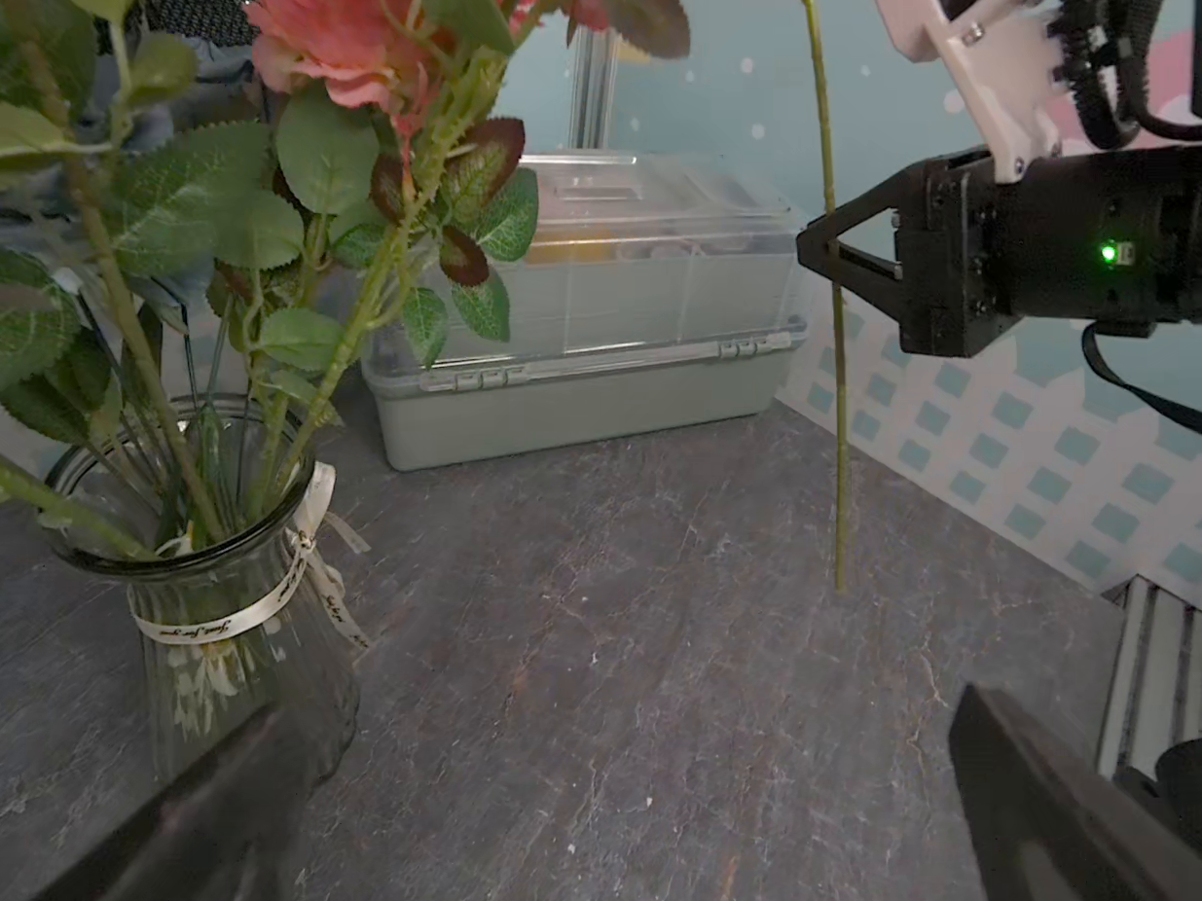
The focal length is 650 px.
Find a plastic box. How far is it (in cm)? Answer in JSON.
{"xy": [653, 288], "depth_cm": 55.8}
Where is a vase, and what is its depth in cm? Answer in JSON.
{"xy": [244, 645], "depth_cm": 29.3}
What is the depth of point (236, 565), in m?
0.27
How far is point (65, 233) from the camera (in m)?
0.18
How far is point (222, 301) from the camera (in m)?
0.26
